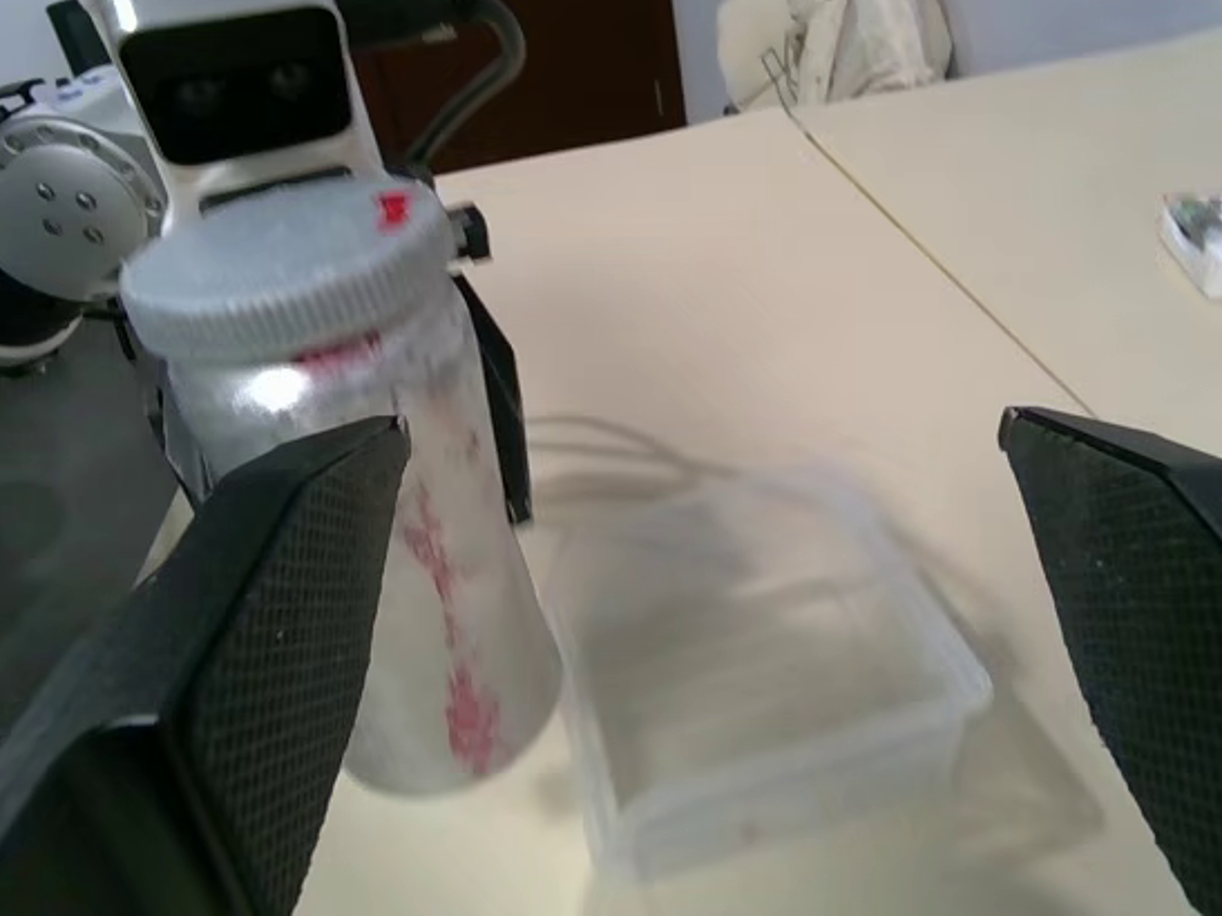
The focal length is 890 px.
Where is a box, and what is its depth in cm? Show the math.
Position in the image: (753, 660)
Opposite edges: (570, 718), (935, 599)
Apparent size = √((935 - 570)² + (718 - 599)²) = 384 px
True size ≈ 12.3 cm
Distance from the camera = focal length · true size / apparent size = 890 · 12.3 / 384 = 28.5 cm
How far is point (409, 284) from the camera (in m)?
0.129
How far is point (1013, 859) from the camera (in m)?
0.223
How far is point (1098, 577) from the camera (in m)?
0.082
